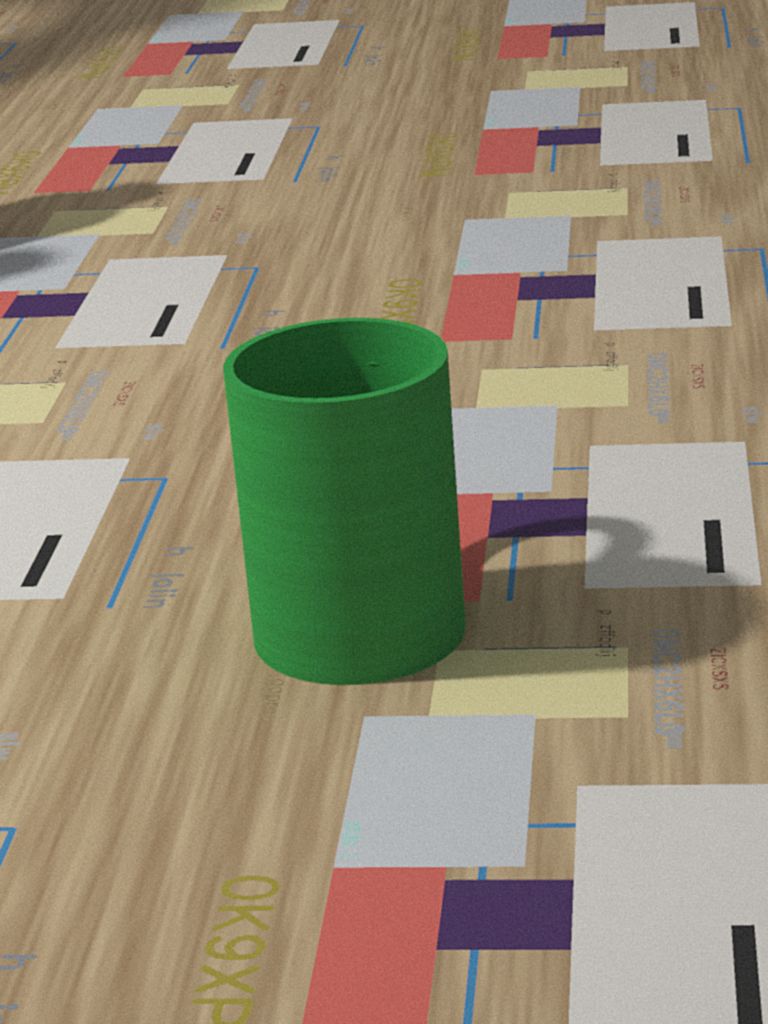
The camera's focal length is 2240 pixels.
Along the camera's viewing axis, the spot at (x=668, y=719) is 63.4 cm out.
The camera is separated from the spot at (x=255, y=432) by 64.0 cm.
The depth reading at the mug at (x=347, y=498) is 63.8 cm.
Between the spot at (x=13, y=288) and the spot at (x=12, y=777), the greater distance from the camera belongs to the spot at (x=13, y=288).
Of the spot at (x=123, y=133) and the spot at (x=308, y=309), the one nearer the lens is the spot at (x=308, y=309).
